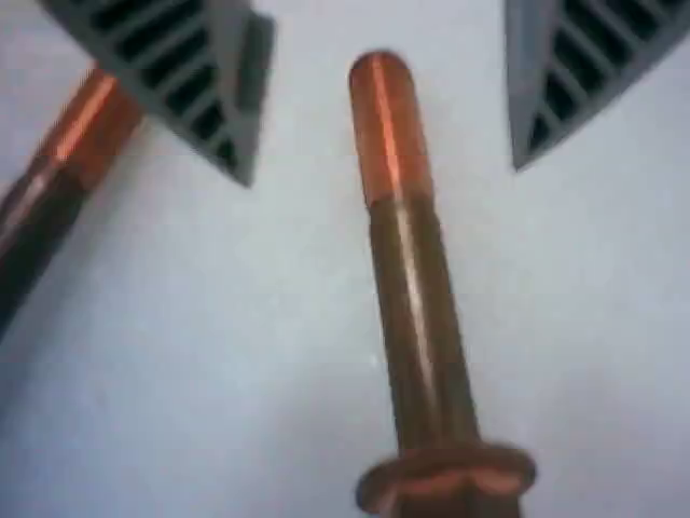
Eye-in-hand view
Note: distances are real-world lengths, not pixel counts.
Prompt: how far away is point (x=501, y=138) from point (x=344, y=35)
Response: 6 centimetres

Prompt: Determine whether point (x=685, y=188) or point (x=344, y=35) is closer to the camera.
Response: Point (x=344, y=35)

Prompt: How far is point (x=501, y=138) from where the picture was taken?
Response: 15 centimetres

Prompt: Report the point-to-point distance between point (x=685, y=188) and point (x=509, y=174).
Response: 6 centimetres

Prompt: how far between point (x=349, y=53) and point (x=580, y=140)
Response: 7 centimetres

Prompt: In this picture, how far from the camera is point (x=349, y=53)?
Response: 14 centimetres

